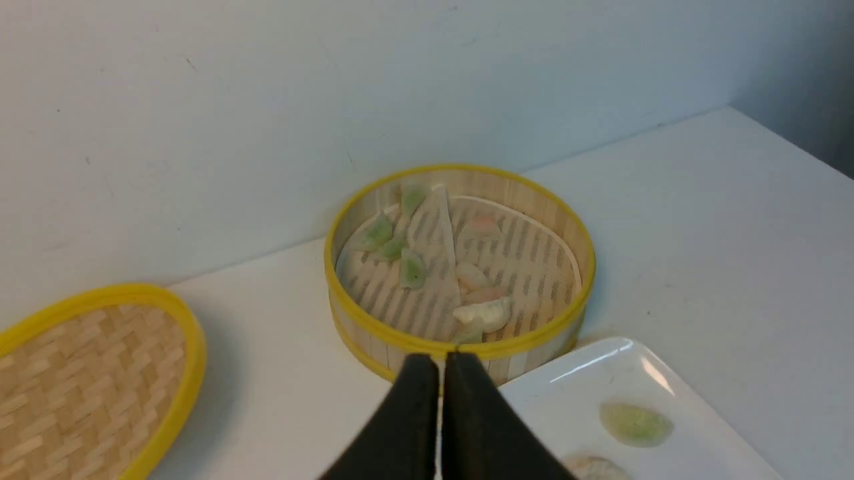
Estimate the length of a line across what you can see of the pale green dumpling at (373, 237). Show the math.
True size ≈ 4.6 cm
Edges: (361, 251), (390, 220)
Apparent size = √((390 - 361)² + (251 - 220)²) = 42 px
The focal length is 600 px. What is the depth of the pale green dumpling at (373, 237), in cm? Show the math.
Distance from the camera = focal length · true size / apparent size = 600 · 4.6 / 42 = 65.7 cm
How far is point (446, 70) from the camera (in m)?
0.612
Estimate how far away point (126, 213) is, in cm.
54.5
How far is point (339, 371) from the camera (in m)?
0.551
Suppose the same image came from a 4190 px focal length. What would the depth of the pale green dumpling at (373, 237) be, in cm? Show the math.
Distance from the camera = focal length · true size / apparent size = 4190 · 4.6 / 42 = 458.9 cm
